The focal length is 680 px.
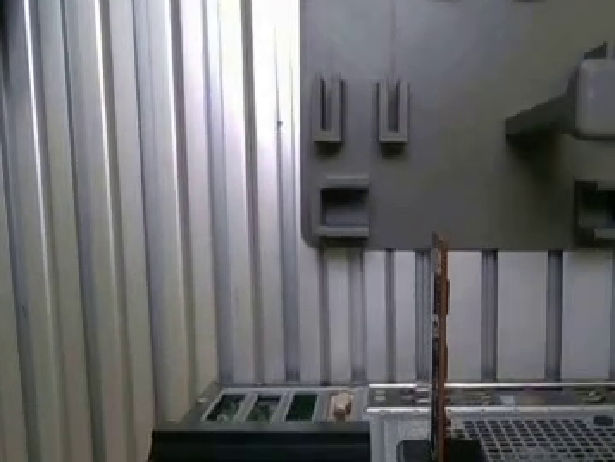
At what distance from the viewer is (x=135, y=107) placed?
40.7 cm

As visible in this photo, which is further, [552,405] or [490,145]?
[490,145]

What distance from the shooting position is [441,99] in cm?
38.4

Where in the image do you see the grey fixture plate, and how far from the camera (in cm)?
(469,50), 38.1 cm

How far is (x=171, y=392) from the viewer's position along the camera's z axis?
16.29 inches

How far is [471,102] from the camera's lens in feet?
1.25

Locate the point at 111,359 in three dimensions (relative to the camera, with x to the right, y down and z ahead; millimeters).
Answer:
(-116, 77, 415)

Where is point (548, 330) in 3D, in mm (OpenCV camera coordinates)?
(145, 60, 395)

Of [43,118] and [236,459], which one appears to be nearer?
[236,459]

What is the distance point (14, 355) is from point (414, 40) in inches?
11.71

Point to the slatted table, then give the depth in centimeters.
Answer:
(142, 290), 41.2 centimeters

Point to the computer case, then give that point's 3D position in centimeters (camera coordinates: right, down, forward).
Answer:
(607, 454), at (13.3, 9.9, 28.3)

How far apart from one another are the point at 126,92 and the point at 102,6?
0.05 m

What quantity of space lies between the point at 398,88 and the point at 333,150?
5.0 centimetres

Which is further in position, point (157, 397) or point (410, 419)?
point (157, 397)

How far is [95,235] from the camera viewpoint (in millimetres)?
412

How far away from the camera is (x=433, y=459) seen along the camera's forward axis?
5.93 inches

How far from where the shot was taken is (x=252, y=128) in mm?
402

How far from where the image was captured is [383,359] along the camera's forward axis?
0.40 m

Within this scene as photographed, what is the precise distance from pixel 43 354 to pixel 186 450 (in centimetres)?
18.5
